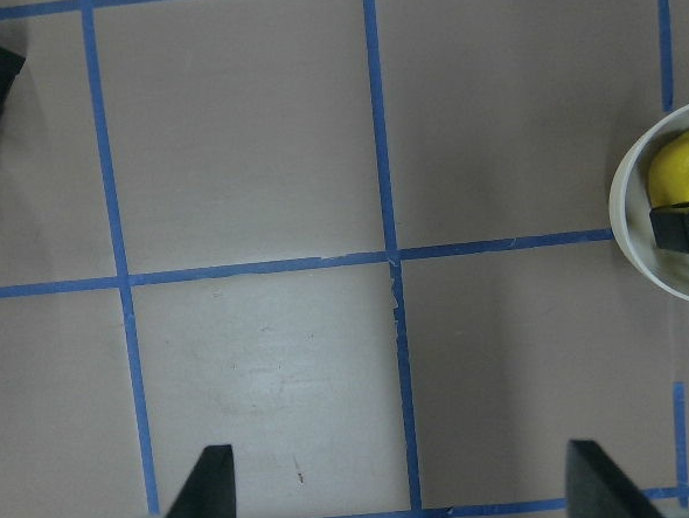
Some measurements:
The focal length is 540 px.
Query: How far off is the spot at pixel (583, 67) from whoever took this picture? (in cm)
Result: 45.2 cm
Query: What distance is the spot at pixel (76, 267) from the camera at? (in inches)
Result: 19.1 in
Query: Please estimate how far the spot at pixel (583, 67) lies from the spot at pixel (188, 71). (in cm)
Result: 33.4 cm
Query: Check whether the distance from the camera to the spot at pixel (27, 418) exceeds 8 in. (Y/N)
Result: Y
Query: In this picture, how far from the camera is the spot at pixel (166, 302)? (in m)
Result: 0.484 m
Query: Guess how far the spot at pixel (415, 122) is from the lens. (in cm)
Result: 46.0 cm
